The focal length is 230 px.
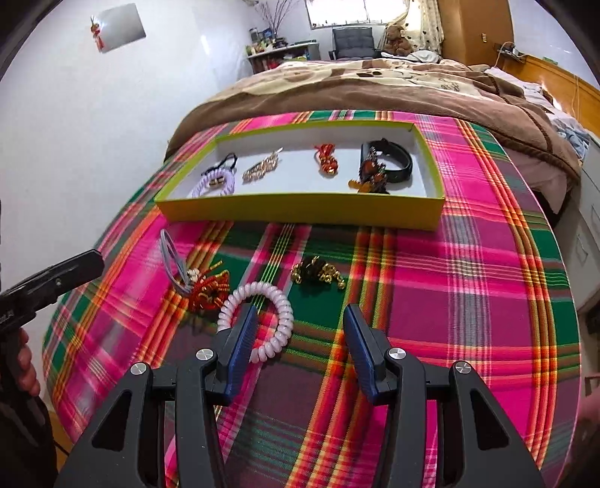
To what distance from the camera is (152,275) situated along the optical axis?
0.19m

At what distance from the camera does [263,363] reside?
0.414 feet

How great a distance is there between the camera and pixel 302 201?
170 millimetres

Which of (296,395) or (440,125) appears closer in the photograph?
(296,395)

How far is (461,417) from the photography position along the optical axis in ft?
0.14

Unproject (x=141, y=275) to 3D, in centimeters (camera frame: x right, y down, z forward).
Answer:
(-16.1, 2.4, 19.7)

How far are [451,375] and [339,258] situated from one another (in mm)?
112

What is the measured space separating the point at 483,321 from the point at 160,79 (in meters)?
1.99

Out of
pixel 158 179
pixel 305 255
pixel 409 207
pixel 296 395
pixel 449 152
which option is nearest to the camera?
pixel 296 395

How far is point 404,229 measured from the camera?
16.6 centimetres

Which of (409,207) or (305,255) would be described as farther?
(305,255)

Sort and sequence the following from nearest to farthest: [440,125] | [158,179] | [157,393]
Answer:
[157,393] → [440,125] → [158,179]

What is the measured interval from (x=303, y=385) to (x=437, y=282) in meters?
0.11

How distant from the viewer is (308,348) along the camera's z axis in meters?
0.13

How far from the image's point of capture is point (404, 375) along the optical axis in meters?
0.07

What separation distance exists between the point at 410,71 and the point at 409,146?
959 mm

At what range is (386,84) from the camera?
662 mm

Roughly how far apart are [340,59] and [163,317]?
261.8 centimetres

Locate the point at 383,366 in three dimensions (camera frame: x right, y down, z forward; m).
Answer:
(0.030, 0.041, 0.071)

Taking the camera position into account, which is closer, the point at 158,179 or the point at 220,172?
the point at 220,172

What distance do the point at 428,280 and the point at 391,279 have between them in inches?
1.03

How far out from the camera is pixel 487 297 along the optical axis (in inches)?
4.54

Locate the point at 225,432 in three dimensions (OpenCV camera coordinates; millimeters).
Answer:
(-42, 106, 100)
